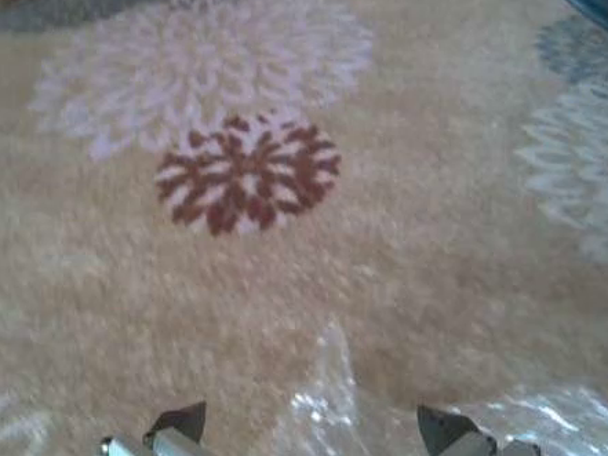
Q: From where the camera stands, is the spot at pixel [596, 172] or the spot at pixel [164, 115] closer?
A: spot at pixel [596, 172]
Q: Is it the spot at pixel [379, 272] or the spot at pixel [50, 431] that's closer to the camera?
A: spot at pixel [50, 431]
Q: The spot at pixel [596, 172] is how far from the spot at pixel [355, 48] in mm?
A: 395
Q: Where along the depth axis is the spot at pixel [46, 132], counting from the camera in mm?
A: 629
